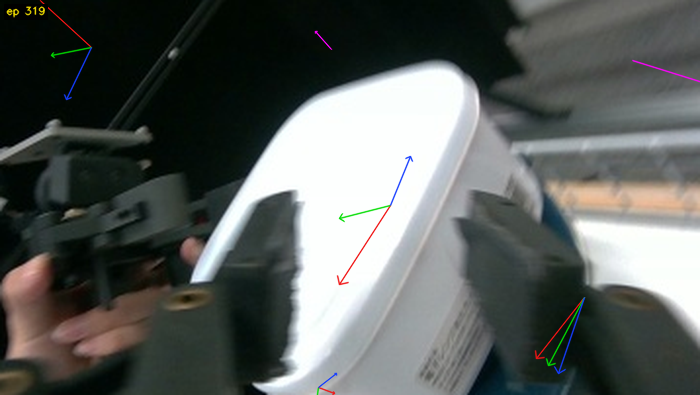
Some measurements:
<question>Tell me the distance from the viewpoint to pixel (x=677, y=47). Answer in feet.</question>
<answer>4.0 ft.</answer>
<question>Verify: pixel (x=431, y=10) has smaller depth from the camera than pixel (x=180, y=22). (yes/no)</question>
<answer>No.</answer>
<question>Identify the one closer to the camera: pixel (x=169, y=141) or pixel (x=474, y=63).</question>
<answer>Pixel (x=169, y=141).</answer>
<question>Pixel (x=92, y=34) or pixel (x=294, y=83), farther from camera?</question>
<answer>Pixel (x=294, y=83).</answer>
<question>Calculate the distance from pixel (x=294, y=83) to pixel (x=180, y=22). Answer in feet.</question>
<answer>1.1 ft.</answer>
